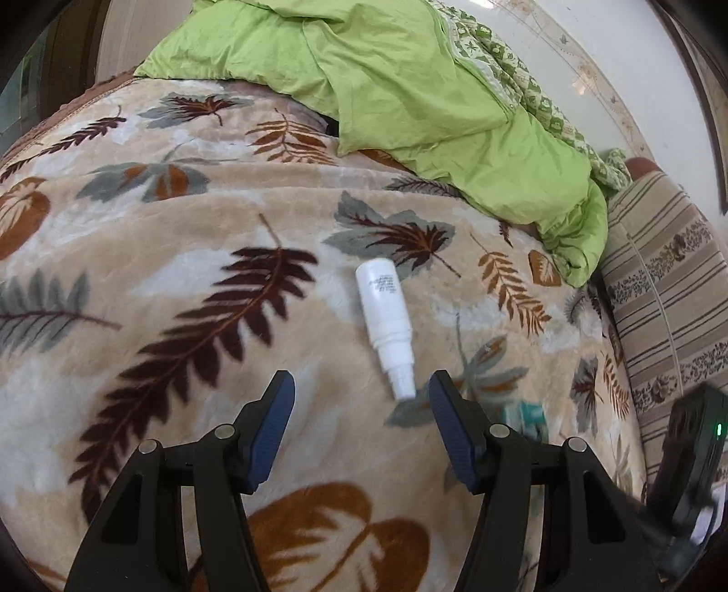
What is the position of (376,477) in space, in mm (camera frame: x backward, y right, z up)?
(-140, 8, -101)

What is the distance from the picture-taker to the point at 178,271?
0.150 metres

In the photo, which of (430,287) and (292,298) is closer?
(292,298)

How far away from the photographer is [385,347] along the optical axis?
7.00 inches

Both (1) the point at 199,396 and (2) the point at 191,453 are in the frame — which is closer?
(2) the point at 191,453

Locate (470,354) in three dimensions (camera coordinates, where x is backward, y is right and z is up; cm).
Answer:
(-23.3, 9.5, -4.6)

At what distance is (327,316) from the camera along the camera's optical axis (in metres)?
0.188

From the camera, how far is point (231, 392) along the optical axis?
0.434 feet

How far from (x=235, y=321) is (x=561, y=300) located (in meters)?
0.503

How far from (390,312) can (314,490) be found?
0.393ft

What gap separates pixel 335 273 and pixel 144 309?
0.459 ft

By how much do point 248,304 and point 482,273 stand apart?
10.85 inches

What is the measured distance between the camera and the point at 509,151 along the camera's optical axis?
1.399 ft

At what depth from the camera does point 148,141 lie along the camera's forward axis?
0.671 ft

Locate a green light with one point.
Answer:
(719,429)

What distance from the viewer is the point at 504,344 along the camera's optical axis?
0.263 meters

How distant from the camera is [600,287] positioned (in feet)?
1.967

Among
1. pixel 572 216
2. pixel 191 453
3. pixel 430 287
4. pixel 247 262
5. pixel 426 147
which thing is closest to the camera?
pixel 191 453
